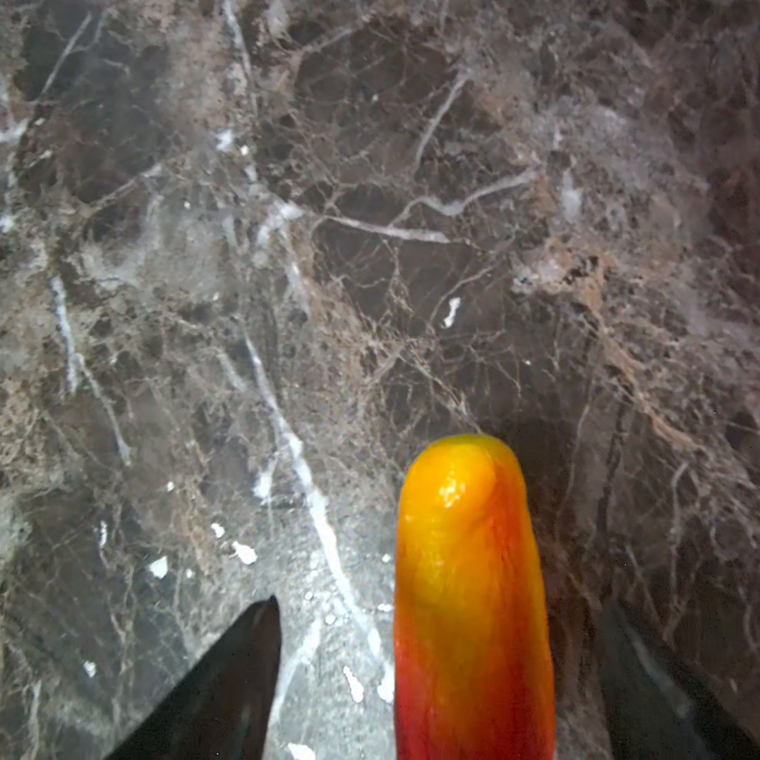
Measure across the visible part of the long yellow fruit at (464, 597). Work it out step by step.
Actual span: about 3.4 cm
Edges: (396, 598), (544, 597)
Apparent span = sqrt((544 - 396)^2 + (598 - 597)^2) = 148 px
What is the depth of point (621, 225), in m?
0.14
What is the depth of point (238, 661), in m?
0.07
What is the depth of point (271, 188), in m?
0.17
